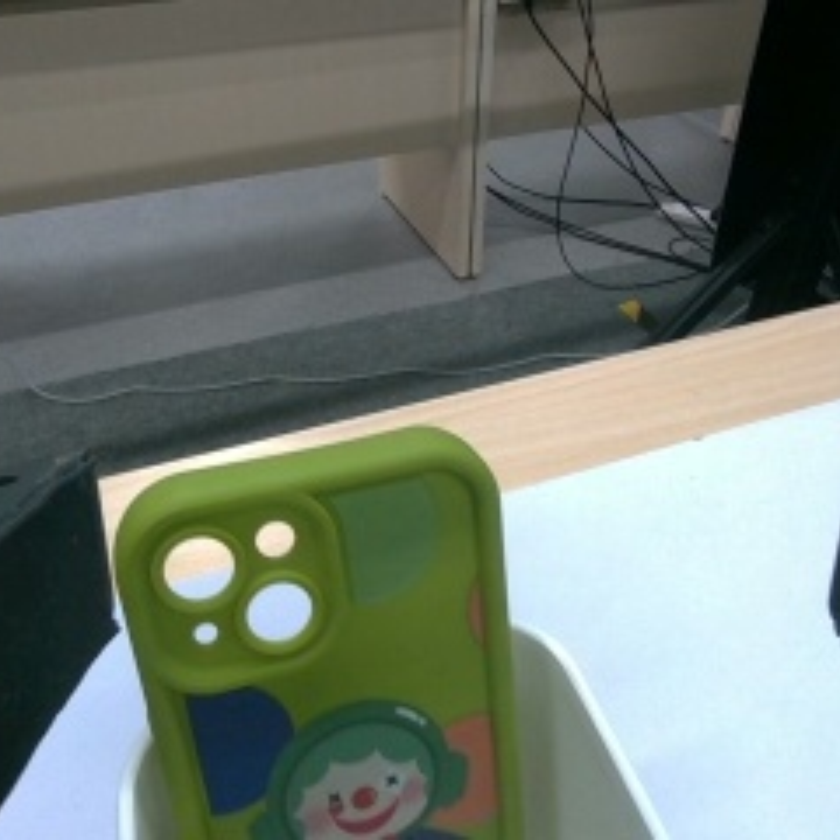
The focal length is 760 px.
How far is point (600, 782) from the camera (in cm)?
15.8
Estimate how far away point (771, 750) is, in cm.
24.4
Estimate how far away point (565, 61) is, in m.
1.542
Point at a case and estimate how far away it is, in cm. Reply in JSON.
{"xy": [344, 645], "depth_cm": 15.4}
